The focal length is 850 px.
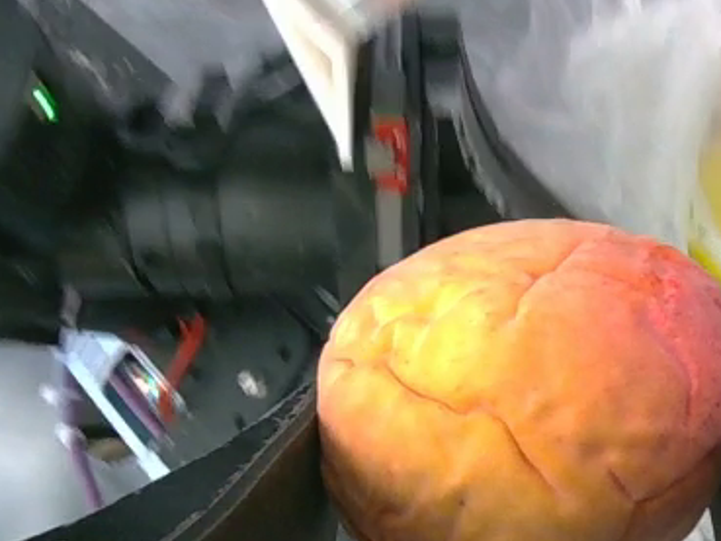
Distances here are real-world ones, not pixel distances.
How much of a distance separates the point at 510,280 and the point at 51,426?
438 mm

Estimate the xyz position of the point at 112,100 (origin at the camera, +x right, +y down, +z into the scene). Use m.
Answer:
(-0.059, -0.042, 0.227)

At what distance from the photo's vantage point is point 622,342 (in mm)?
109

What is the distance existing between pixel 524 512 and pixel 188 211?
0.154 m

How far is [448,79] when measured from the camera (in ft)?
0.719

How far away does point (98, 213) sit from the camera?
9.13 inches

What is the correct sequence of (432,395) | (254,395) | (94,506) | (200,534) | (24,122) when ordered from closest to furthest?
(200,534)
(432,395)
(24,122)
(254,395)
(94,506)

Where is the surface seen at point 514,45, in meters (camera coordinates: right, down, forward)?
(0.069, -0.099, 0.370)

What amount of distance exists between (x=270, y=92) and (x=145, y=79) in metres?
0.297

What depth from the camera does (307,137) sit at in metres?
0.234

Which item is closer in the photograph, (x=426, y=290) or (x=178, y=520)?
(x=178, y=520)

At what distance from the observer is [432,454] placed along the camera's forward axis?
0.108 metres

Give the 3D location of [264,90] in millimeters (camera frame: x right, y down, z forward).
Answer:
(-24, -49, 242)

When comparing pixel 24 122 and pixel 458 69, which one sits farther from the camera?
pixel 458 69

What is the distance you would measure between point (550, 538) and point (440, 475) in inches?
0.63

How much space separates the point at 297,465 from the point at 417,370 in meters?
0.020

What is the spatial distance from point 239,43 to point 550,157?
20.3 centimetres

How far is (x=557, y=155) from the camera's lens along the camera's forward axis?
0.347 m

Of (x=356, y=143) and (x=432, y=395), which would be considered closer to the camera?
(x=432, y=395)

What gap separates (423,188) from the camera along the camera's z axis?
219 mm

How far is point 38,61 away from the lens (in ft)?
0.577

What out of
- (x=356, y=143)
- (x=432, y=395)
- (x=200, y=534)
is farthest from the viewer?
(x=356, y=143)

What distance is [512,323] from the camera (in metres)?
0.113
